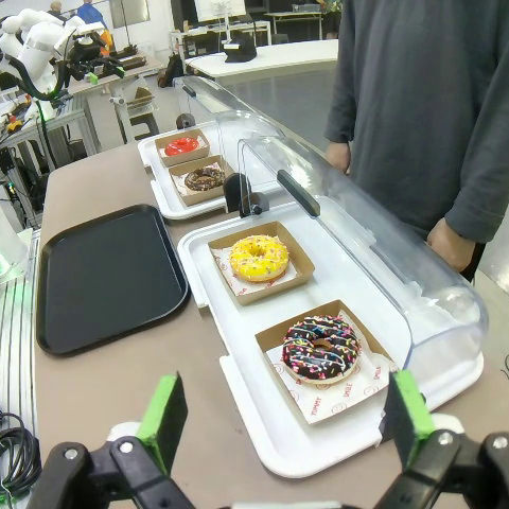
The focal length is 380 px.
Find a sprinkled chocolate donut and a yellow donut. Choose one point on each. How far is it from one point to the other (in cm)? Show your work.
Sprinkled chocolate donut: pixel (320, 350), depth ≈ 44.4 cm
Yellow donut: pixel (260, 259), depth ≈ 58.1 cm
Difference across the image ≈ 13.3 cm
Depth difference = 58.1 - 44.4 = 13.7 cm
Straight-line distance = √(difference across the image² + depth difference²) = √(13.3² + 13.7²) = 19.1 cm
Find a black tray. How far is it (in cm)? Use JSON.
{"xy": [113, 280], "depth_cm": 62.4}
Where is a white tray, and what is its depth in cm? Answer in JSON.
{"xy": [295, 448], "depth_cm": 38.3}
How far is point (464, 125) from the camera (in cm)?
51.0
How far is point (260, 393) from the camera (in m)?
0.437
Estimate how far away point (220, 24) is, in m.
3.850
